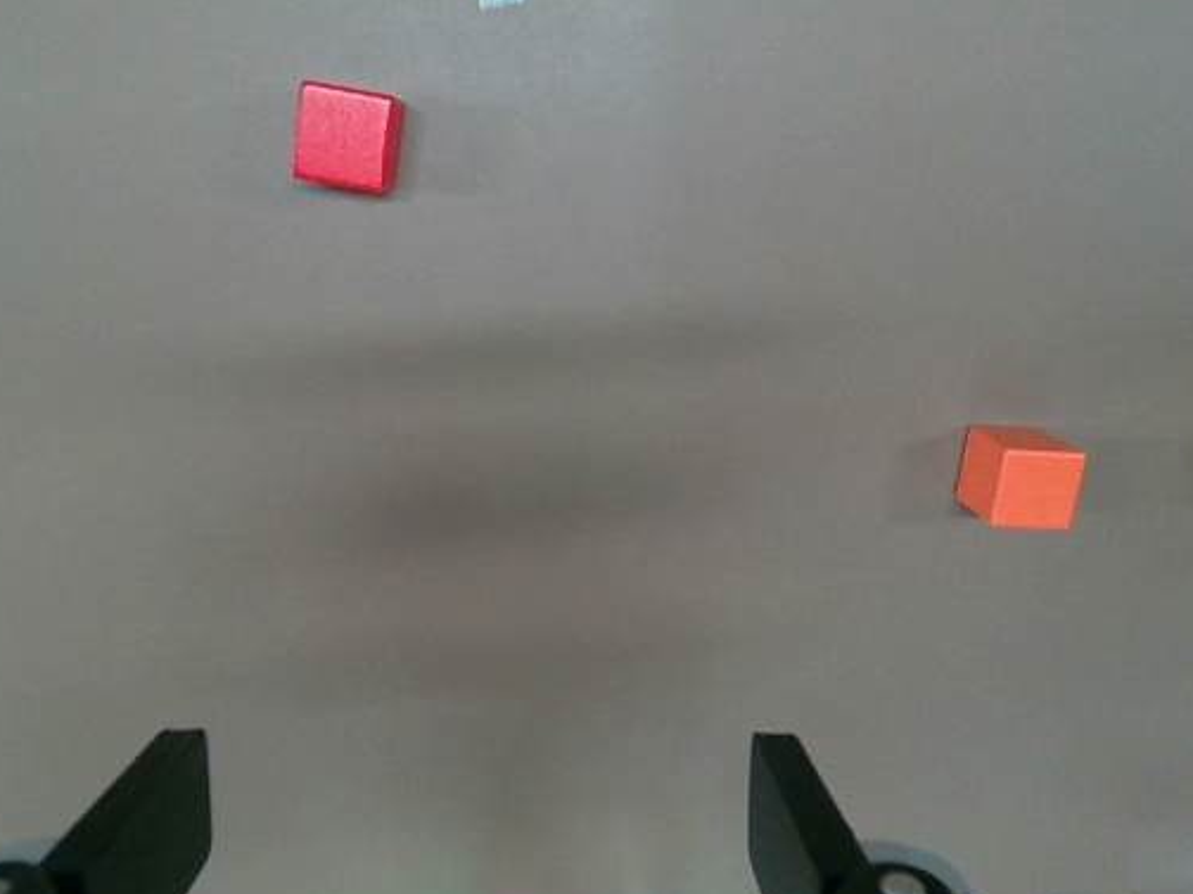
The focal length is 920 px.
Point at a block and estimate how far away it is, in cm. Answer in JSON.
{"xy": [1021, 473], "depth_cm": 54.0}
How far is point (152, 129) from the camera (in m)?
0.513
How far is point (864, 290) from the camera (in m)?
0.552
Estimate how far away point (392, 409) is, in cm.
56.3
